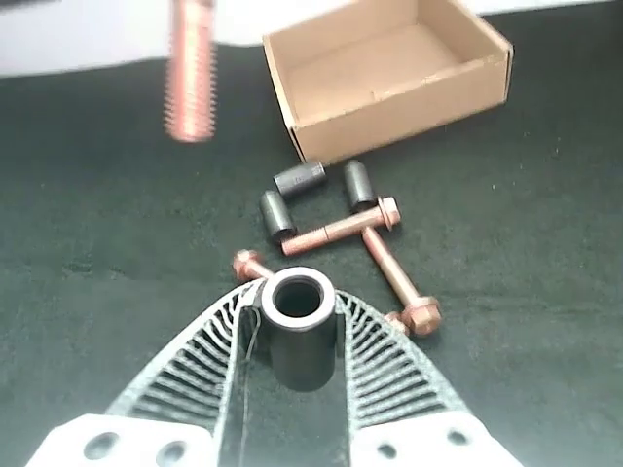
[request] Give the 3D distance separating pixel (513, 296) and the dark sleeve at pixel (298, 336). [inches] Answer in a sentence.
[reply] A string stretched from pixel (513, 296) to the dark sleeve at pixel (298, 336) would measure 6.4 inches.
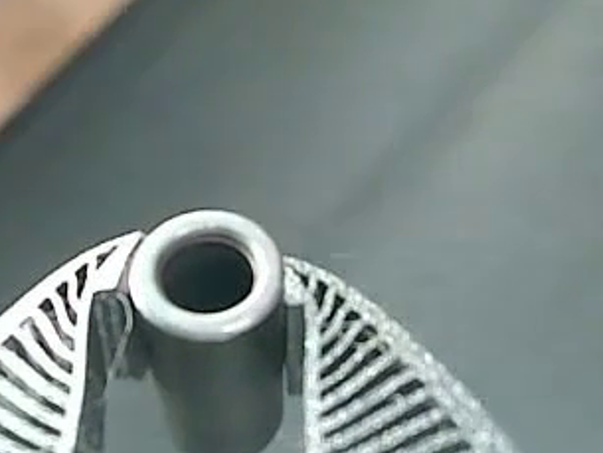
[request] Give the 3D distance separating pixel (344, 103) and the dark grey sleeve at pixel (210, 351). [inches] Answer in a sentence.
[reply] A string stretched from pixel (344, 103) to the dark grey sleeve at pixel (210, 351) would measure 10.9 inches.
